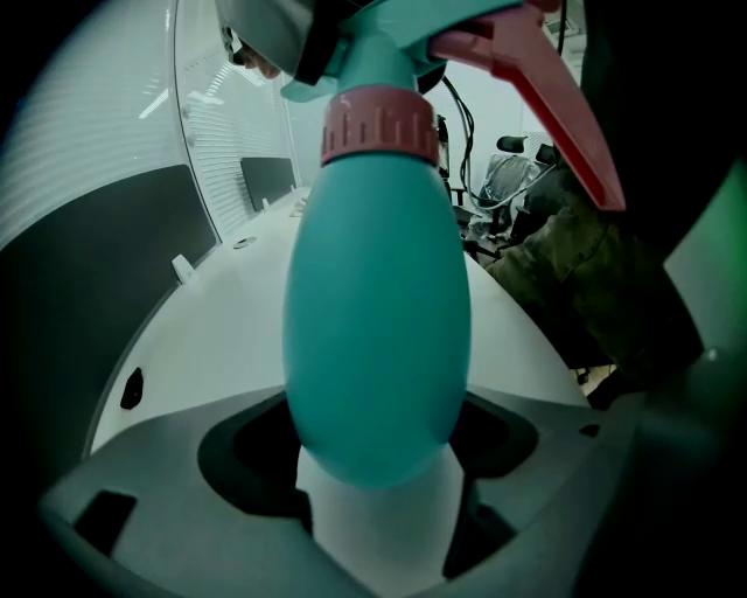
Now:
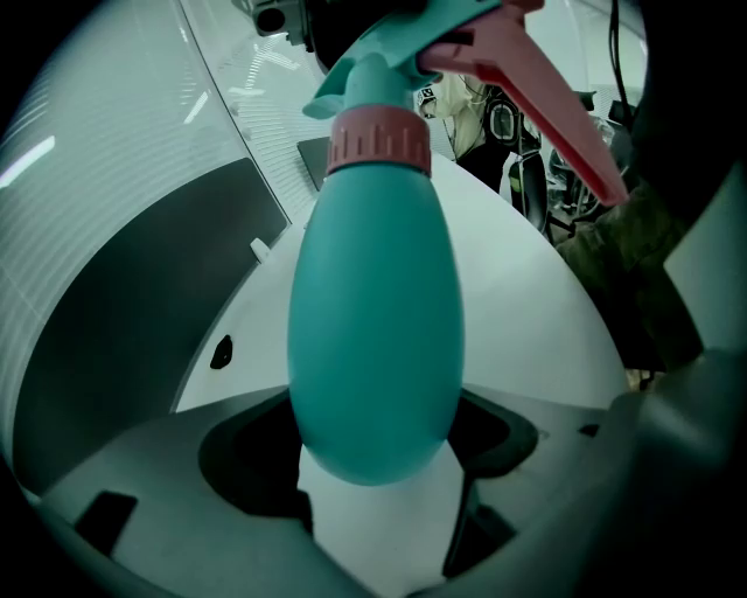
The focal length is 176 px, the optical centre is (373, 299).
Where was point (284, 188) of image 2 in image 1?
[219, 204]
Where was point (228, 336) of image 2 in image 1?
[139, 370]
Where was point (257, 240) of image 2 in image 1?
[180, 257]
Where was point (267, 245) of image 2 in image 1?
[191, 264]
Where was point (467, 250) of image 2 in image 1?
hidden
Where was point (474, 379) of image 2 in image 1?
hidden
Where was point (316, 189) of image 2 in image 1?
[254, 208]
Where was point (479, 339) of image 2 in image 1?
hidden
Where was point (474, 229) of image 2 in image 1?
hidden
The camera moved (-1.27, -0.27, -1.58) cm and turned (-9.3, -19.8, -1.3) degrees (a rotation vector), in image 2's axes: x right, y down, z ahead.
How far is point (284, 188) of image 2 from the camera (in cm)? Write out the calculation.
Same point in image 1: (219, 204)
Lens distortion: too large to triangulate
Depth by eye ≈ 52.9 cm
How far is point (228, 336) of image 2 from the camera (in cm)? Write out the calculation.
Same point in image 1: (139, 370)
Lens distortion: too large to triangulate
Depth by eye ≈ 25.0 cm
